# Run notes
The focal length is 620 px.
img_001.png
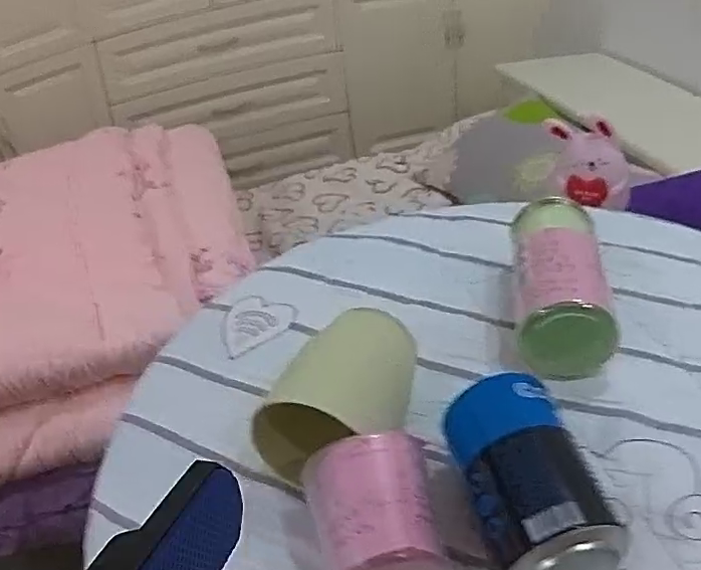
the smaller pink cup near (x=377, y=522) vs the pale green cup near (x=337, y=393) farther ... The pale green cup
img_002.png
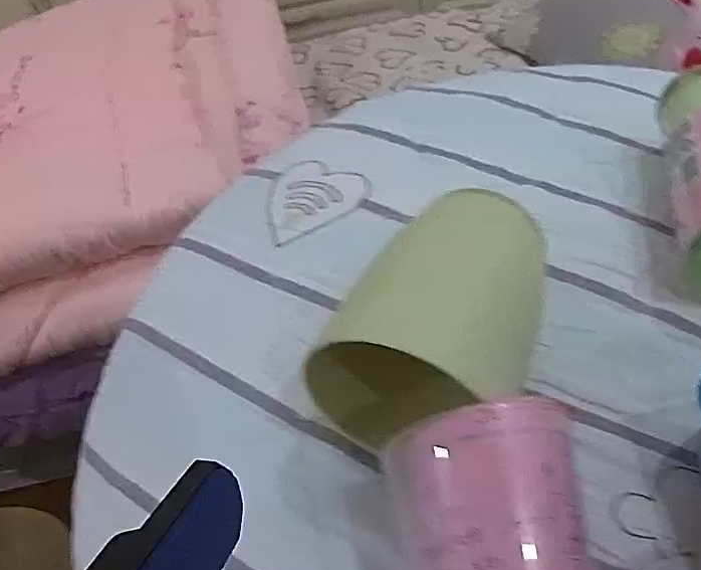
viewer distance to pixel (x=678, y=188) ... 27.1 centimeters
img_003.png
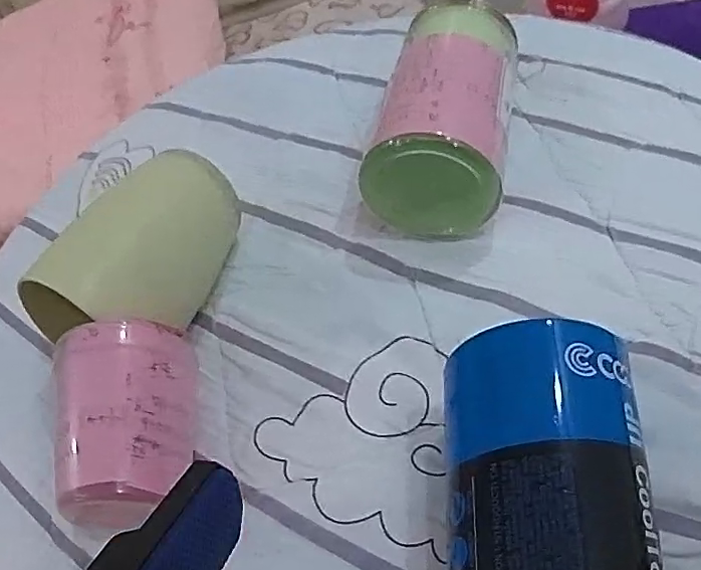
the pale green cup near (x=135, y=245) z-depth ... 26.2 centimeters
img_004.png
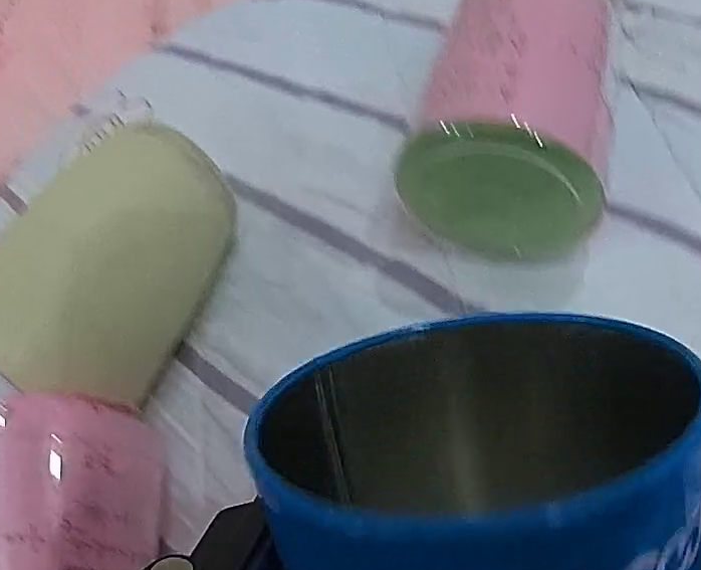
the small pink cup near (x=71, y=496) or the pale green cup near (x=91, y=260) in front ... The small pink cup
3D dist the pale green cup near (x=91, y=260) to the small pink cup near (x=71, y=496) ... 7.3 centimeters
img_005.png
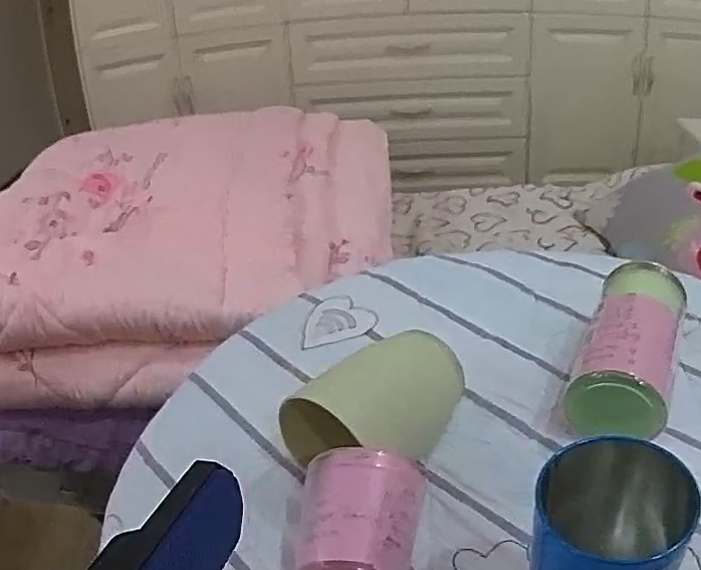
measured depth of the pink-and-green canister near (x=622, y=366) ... 33.6 centimeters
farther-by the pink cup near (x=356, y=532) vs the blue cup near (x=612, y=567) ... 9.2 centimeters
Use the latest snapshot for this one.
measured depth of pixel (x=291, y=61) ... 197.5 centimeters
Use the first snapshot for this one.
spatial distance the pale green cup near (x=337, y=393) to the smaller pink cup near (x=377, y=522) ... 7.5 centimeters
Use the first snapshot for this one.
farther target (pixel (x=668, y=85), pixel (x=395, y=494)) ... Pixel (x=668, y=85)
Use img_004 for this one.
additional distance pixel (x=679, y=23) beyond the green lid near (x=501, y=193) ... 7.1 centimeters
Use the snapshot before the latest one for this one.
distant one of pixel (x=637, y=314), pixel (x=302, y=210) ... Pixel (x=302, y=210)
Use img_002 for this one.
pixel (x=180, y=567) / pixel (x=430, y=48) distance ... 140.8 centimeters
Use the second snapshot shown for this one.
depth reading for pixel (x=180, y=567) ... 9.2 centimeters
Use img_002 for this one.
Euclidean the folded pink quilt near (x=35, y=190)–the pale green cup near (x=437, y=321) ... 70.7 centimeters
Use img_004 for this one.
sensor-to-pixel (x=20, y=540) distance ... 14.2 centimeters
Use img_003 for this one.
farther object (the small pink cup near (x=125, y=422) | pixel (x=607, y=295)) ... Pixel (x=607, y=295)
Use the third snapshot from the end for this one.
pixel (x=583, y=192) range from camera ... 29.7 centimeters
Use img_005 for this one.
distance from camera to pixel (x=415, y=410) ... 35.4 centimeters
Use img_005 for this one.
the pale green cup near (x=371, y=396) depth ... 34.2 centimeters
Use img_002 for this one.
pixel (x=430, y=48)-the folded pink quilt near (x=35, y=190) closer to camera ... The folded pink quilt near (x=35, y=190)
